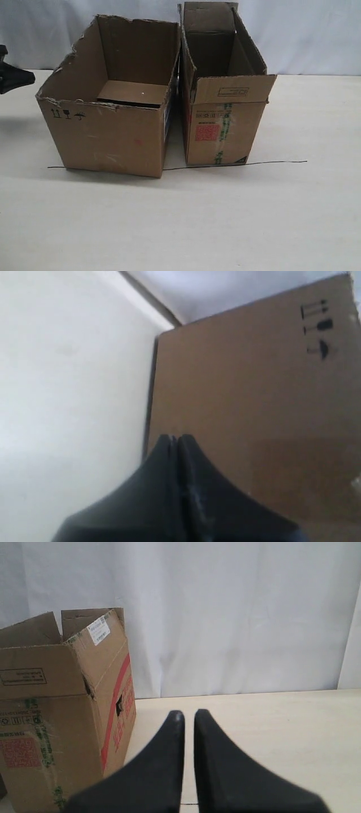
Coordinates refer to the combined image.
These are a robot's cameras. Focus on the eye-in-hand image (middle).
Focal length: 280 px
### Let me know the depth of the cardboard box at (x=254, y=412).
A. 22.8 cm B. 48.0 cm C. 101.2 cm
A

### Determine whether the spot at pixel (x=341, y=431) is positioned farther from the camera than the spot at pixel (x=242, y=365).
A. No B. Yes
A

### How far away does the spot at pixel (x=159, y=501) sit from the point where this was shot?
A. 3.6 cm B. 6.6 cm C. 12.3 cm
B

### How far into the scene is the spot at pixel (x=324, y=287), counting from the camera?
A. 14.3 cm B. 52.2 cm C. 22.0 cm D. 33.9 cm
C

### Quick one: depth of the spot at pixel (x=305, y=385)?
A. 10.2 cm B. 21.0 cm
B

